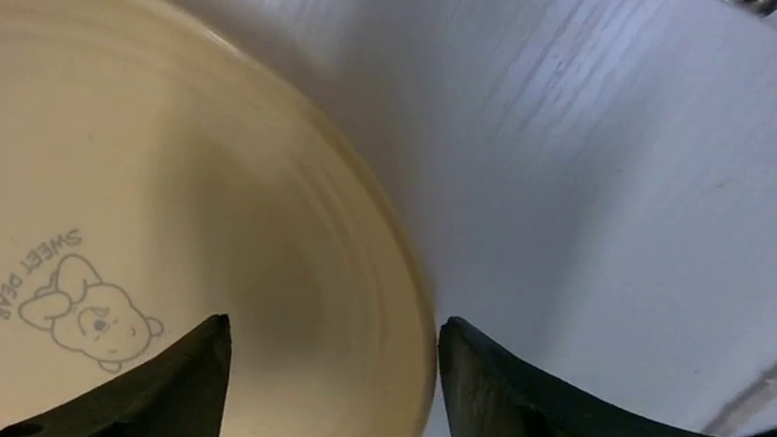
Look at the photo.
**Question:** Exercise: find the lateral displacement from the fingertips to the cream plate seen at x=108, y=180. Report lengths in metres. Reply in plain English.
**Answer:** Maybe 0.058 m left.

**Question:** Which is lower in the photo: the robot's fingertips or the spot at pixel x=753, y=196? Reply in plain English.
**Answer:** The robot's fingertips are lower in the photo.

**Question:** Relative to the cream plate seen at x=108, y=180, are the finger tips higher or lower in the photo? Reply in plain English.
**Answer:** The finger tips are lower in the photo.

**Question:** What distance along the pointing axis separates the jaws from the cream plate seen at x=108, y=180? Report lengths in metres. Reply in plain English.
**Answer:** 0.024 m more.

